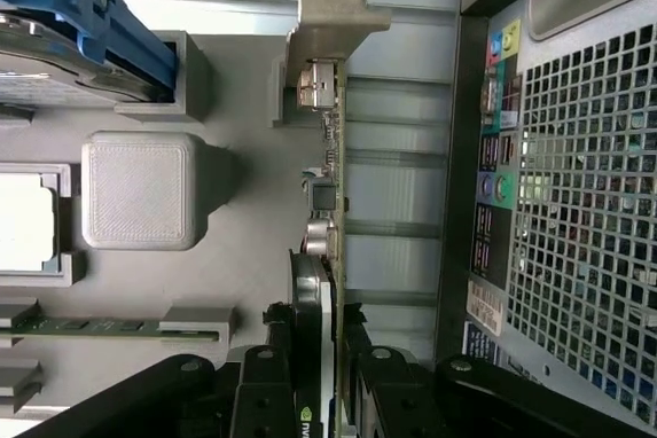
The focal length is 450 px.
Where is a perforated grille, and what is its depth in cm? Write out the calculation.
Position in the image: (584, 250)
Edge pixels: (582, 51), (582, 375)
Span in the image = 375 - 51 = 324 px
Physical span ≈ 11.1 cm
Distance from the camera = focal length × physical span / span in the image = 450 × 11.1 / 324 = 15.4 cm
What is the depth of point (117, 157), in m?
0.108
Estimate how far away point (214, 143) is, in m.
0.248
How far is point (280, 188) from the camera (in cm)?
25.1
